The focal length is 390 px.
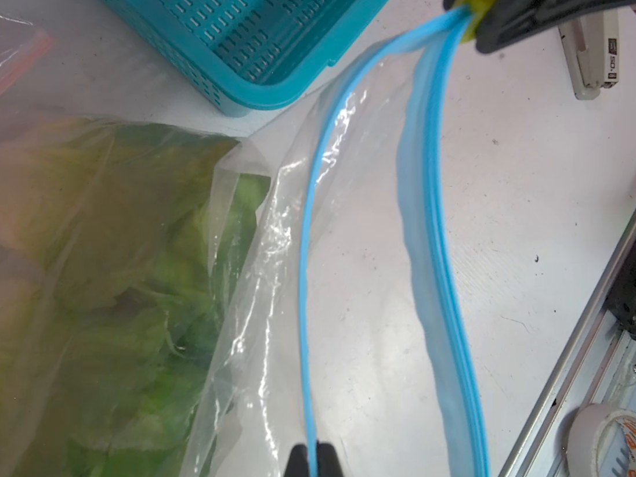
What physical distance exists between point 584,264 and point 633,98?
22.7 centimetres

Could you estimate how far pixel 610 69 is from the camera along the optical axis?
43.9 centimetres

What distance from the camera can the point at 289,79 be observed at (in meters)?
0.242

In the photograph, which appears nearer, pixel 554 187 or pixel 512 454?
pixel 512 454

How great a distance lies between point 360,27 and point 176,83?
15.5cm

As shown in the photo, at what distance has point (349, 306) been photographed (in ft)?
1.093

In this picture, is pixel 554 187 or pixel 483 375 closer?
pixel 483 375

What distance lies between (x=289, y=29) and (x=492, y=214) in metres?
0.258

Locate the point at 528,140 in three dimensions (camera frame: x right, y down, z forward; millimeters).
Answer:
(228, -99, 431)

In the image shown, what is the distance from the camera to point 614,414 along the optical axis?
37.0 centimetres

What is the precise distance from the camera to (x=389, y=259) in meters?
0.353

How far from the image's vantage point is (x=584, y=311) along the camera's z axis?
1.363 feet

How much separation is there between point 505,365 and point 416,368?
9.7cm

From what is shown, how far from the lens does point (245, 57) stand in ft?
1.109

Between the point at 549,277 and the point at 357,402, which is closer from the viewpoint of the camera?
the point at 357,402

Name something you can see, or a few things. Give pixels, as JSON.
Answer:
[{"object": "blue zip strip", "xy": [303, 285]}]

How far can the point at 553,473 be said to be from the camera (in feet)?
1.212

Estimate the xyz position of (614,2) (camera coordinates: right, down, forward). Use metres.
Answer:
(0.076, -0.057, 0.103)
